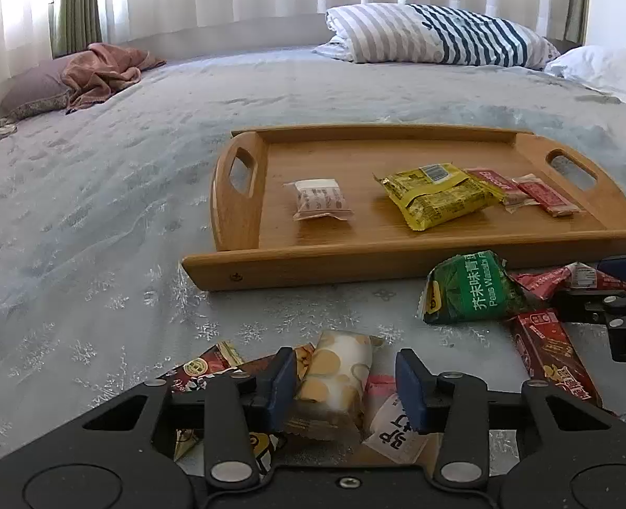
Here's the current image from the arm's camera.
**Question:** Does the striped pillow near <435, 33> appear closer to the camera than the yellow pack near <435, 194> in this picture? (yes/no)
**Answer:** No

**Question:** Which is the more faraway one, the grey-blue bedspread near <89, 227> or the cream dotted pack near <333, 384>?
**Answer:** The grey-blue bedspread

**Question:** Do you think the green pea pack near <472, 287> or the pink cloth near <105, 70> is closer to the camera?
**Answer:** The green pea pack

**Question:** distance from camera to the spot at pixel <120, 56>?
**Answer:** 115.5 centimeters

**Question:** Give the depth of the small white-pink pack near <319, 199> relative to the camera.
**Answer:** 27.8 centimeters

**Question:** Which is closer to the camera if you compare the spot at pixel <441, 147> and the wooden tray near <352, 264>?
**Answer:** The wooden tray near <352, 264>

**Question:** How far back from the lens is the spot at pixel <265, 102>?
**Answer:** 63.1 centimeters

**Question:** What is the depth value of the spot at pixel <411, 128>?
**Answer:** 42.5 centimeters

